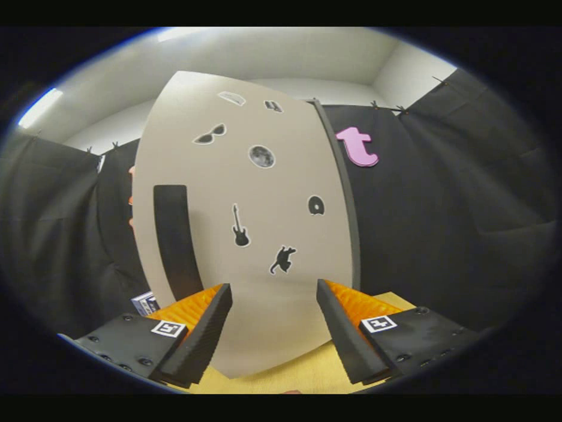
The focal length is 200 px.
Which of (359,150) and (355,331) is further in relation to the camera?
(359,150)

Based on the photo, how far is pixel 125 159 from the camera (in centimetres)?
101.0

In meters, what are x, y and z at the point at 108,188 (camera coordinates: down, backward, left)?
(-0.201, -0.962, 1.191)

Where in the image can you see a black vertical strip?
(174, 241)

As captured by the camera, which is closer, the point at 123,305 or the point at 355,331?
the point at 355,331

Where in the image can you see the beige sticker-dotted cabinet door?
(243, 223)

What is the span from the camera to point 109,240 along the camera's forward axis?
0.901m

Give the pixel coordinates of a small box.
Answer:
[144, 303]

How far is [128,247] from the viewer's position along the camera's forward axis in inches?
35.90

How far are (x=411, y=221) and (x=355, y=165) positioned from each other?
1.426 ft

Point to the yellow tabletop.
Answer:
(303, 376)

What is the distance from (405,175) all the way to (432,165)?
0.237 m

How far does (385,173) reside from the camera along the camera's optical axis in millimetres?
895

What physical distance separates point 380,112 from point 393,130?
0.530 ft

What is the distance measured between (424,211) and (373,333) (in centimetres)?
106.0

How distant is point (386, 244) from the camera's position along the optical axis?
2.790 ft

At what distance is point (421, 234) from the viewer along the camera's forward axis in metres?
0.829

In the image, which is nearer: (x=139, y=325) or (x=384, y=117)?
(x=139, y=325)

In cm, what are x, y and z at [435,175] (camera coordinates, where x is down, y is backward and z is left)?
(-24.2, -85.3, -88.4)

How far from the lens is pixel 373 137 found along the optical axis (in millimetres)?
929

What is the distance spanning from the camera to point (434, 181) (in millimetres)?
850
